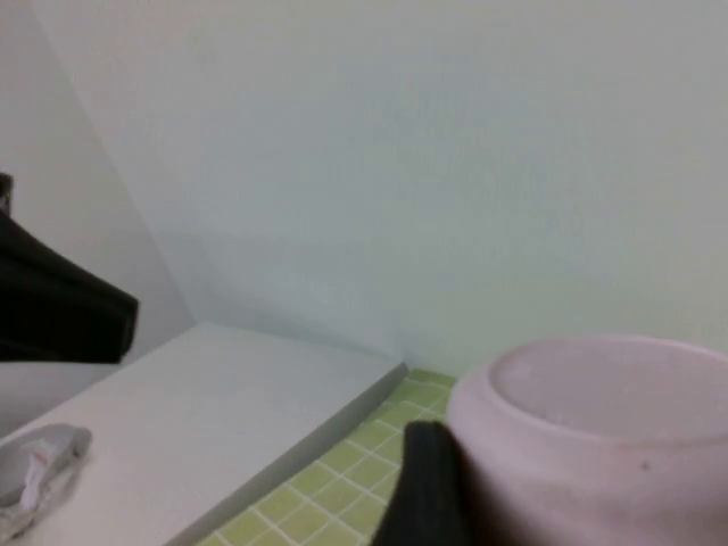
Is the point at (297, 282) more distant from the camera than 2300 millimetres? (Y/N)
N
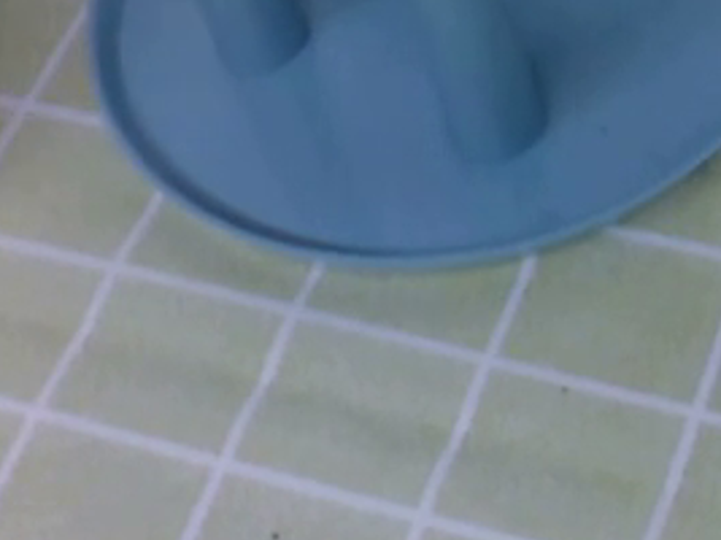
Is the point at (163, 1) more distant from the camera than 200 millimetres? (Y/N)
Y
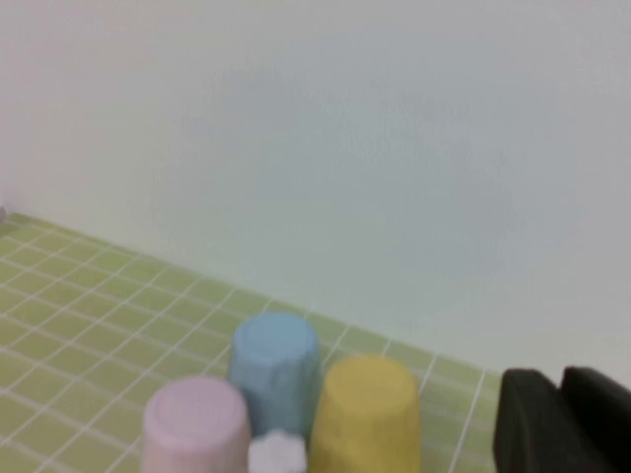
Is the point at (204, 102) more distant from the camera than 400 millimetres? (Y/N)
Y
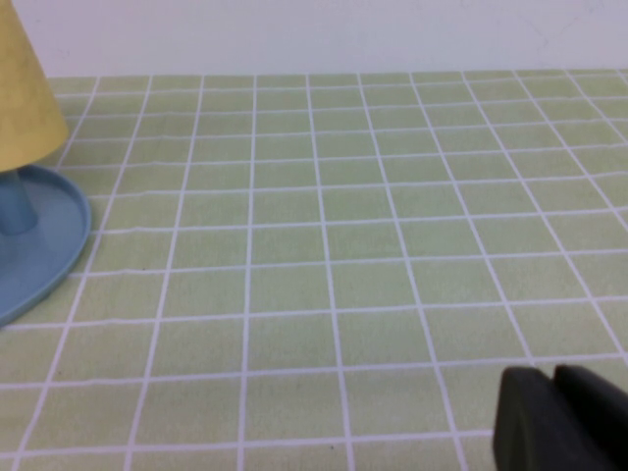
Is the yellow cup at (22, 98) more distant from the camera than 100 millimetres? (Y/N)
Y
